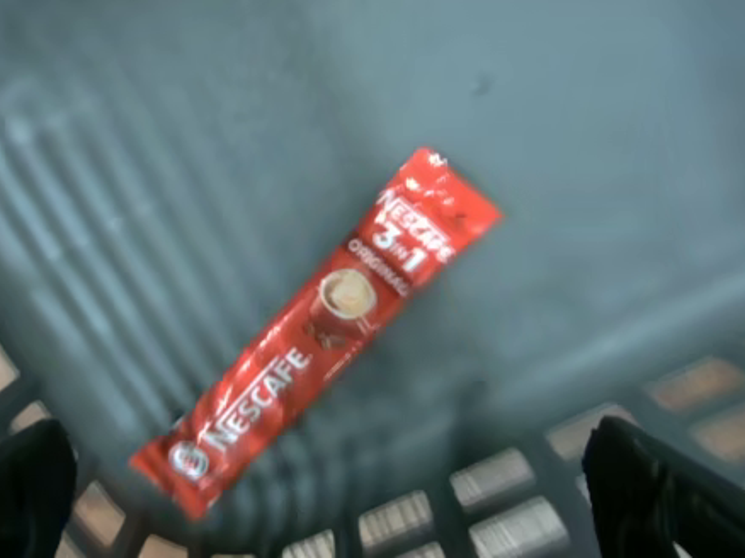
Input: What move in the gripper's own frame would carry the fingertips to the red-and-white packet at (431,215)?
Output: 33 millimetres to the right, 4 millimetres up and 98 millimetres forward
